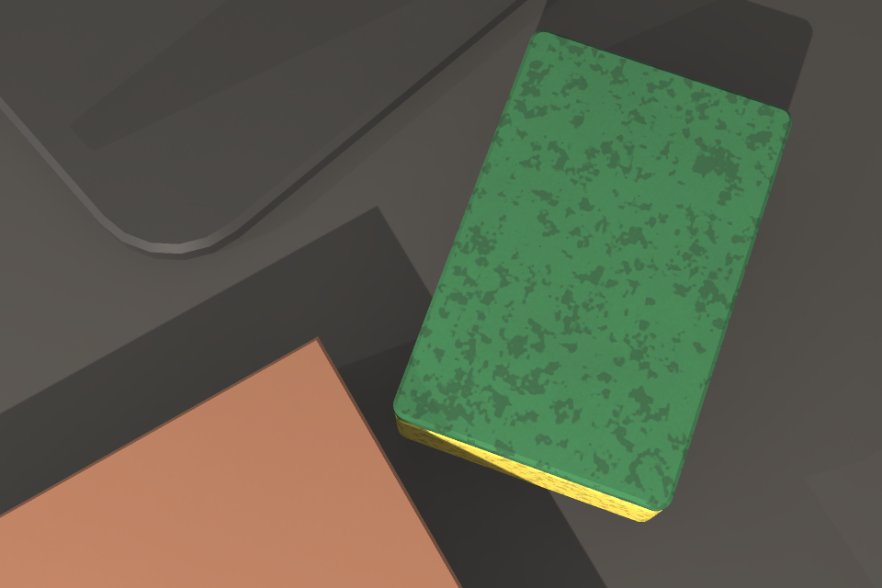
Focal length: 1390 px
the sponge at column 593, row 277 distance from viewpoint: 33.7 cm
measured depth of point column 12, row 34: 37.8 cm
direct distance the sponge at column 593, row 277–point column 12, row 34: 17.2 cm
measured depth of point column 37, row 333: 36.6 cm
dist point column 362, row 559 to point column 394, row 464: 4.8 cm
